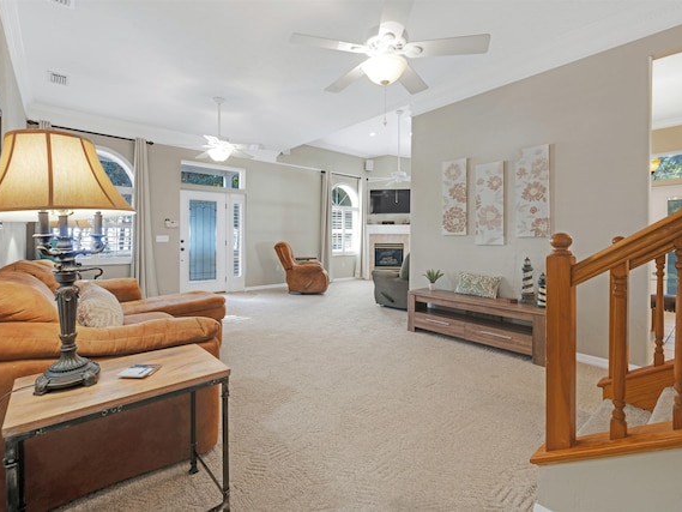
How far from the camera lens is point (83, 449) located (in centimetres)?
150

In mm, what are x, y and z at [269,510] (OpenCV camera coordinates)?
(-304, 1073, 1484)

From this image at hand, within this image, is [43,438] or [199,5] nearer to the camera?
[43,438]

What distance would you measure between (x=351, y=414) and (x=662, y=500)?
1522 mm

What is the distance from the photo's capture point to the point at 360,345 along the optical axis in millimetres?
3767

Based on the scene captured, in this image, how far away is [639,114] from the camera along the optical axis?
2946 mm

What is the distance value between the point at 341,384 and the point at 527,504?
1.49m

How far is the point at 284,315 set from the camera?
17.1 ft

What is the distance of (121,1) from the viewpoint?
2867mm

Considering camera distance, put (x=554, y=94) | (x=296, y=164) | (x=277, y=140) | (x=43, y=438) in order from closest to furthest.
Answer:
(x=43, y=438), (x=554, y=94), (x=277, y=140), (x=296, y=164)

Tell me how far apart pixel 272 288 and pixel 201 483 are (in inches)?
249

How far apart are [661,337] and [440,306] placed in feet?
8.39

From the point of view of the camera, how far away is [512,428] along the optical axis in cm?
213

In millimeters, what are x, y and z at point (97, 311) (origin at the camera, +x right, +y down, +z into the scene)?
(-1361, 308, 1960)

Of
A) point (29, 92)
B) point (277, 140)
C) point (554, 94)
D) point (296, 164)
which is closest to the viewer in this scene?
point (554, 94)

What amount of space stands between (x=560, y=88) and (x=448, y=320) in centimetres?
258

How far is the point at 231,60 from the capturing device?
381 cm

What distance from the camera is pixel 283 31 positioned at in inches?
129

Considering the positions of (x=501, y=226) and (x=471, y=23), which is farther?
(x=501, y=226)

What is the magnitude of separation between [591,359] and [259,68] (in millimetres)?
4528

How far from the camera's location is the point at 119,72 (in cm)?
408

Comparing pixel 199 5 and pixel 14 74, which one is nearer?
pixel 199 5

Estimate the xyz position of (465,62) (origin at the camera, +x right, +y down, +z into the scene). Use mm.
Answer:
(1344, -2083, 3807)
